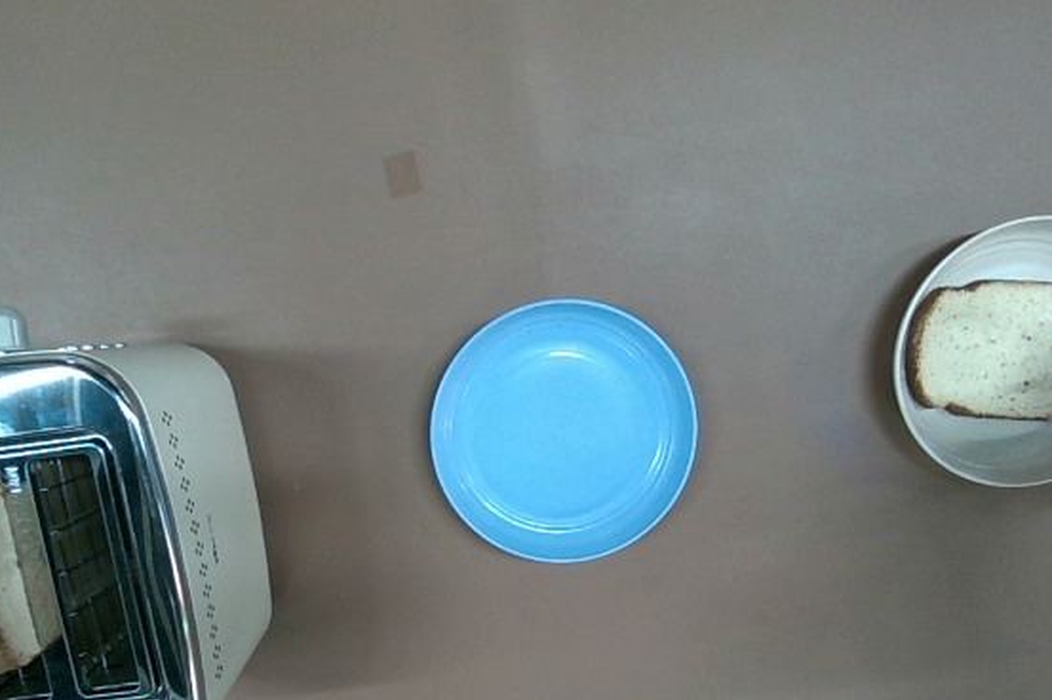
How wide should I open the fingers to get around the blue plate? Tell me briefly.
The blue plate is approximately 20.3 centimetres in width.
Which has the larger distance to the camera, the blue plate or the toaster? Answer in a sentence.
From the camera's viewpoint, the farther of the blue plate and the toaster is the blue plate.
